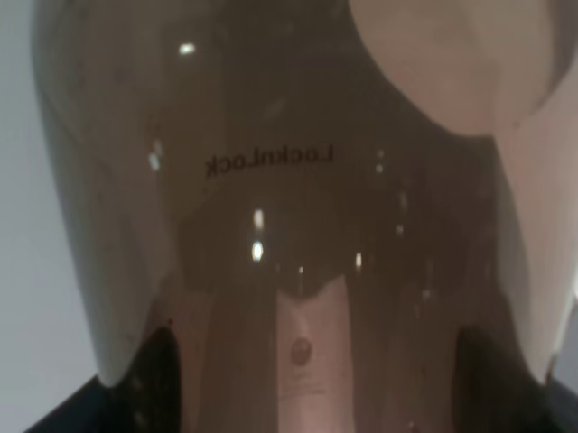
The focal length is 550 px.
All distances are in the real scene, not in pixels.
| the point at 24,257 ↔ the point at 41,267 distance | 1 centimeter |
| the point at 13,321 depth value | 30 centimeters |
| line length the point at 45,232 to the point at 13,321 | 5 centimeters |
